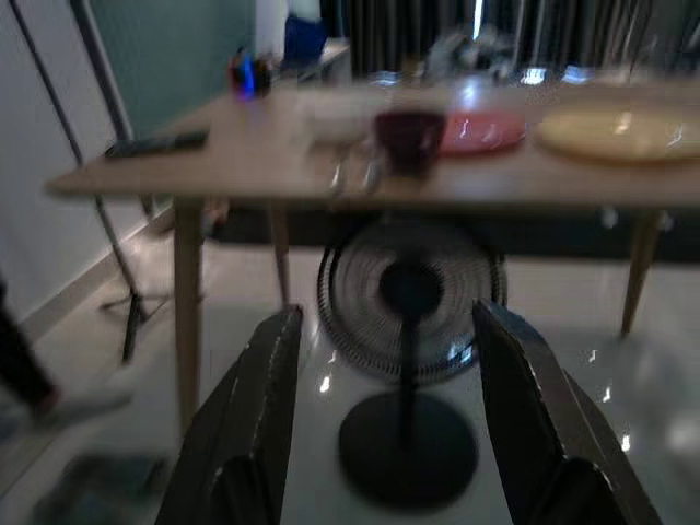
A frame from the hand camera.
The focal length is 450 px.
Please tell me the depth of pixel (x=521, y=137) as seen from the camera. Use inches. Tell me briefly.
From the lens, pixel (x=521, y=137) is about 24.3 in away.

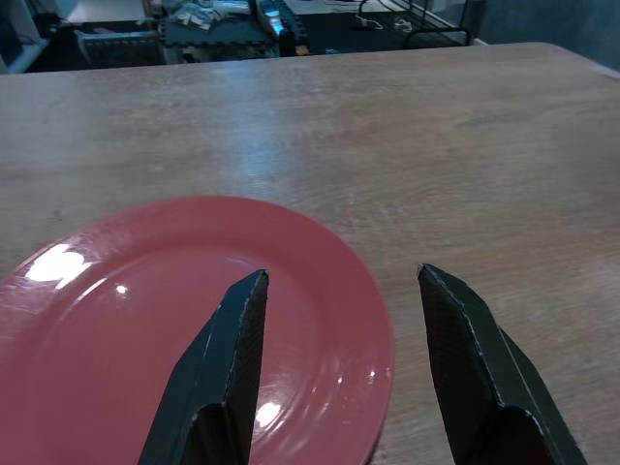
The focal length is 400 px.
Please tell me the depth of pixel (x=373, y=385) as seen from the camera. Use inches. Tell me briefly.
From the lens, pixel (x=373, y=385) is about 6.7 in away.

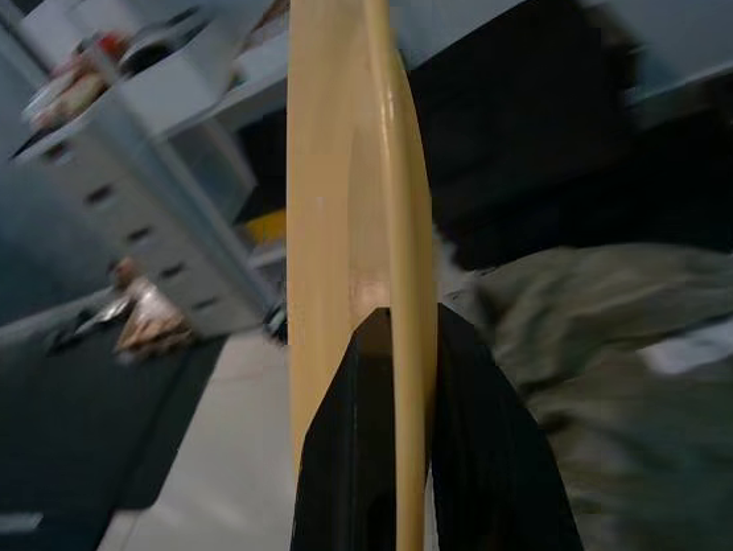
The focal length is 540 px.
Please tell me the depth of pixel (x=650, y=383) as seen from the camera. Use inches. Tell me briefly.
From the lens, pixel (x=650, y=383) is about 18.4 in away.

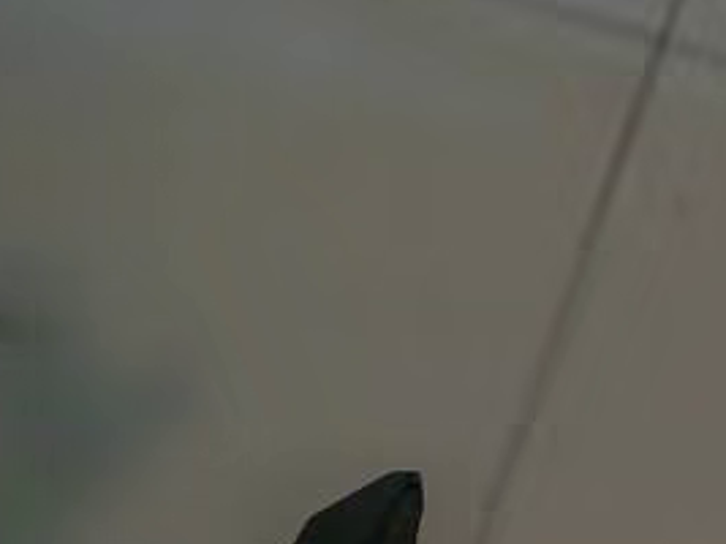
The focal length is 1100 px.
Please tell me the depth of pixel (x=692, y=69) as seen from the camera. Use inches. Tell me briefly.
From the lens, pixel (x=692, y=69) is about 29.6 in away.

